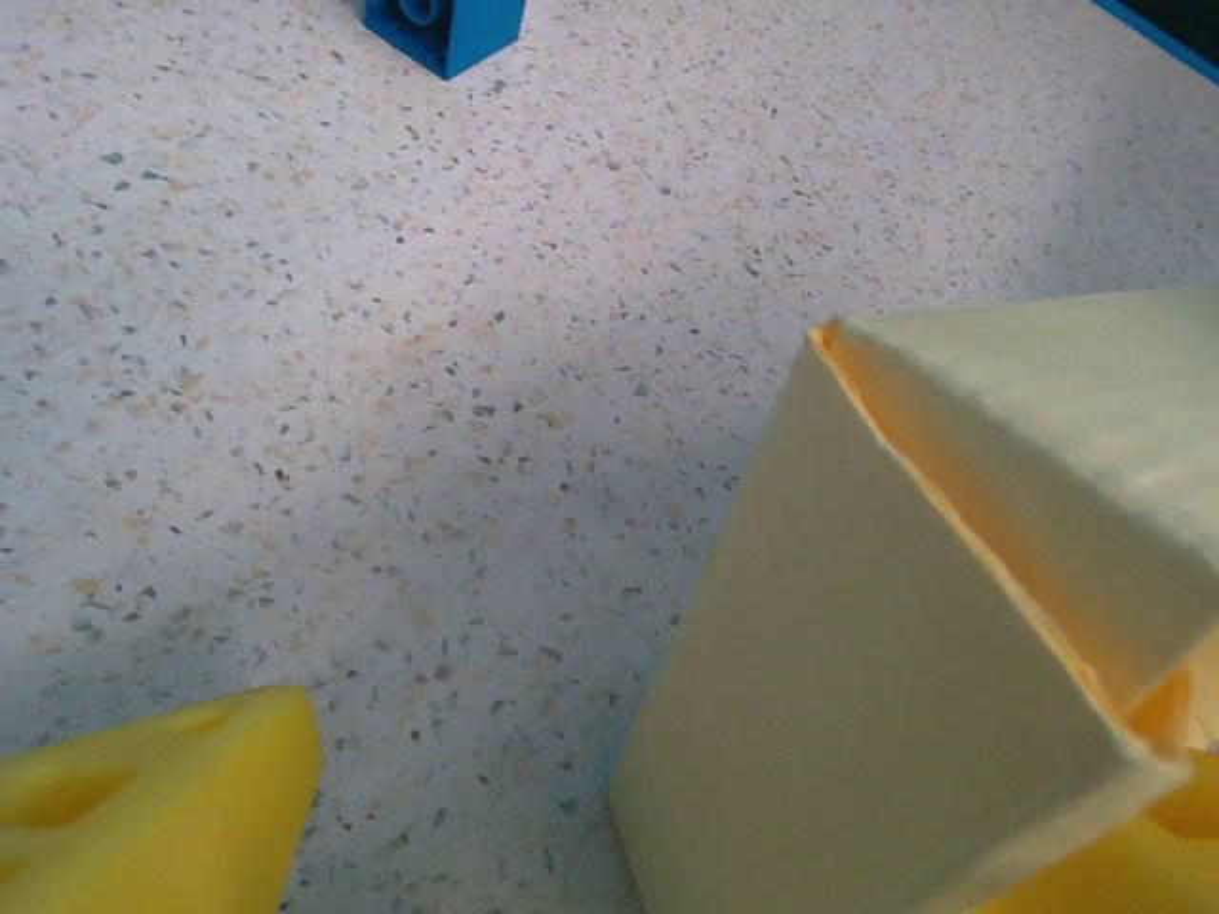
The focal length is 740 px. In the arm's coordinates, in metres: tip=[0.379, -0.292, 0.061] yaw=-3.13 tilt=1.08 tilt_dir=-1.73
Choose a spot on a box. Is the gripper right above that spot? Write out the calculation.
Box: pixel (896, 648)
Where the gripper would land: (539, 790)
Gap right in the picture ≈ 0.013 m
Gap up in the picture ≈ -0.001 m
Picture right, in the arm's axes = (cos(yaw), sin(yaw)) = (cos(-3.13), sin(-3.13)) = (-1.000, -0.012)
Picture up, in the arm's axes = (-sin(yaw), cos(yaw)) = (0.012, -1.000)
Move = gap right * picture right + gap up * picture up = 0.013 * (-1.000, -0.012) + (-0.001) * (0.012, -1.000) = (-0.013, 0.001) m
Target = tip + move = (0.379, -0.292) + (-0.013, 0.001) = (0.366, -0.291) m
Distance to move = sqrt((-0.013)^2 + 0.001^2) = 0.013 m
Lined up (within 0.02 m)? 0.013 < 0.02, so yes
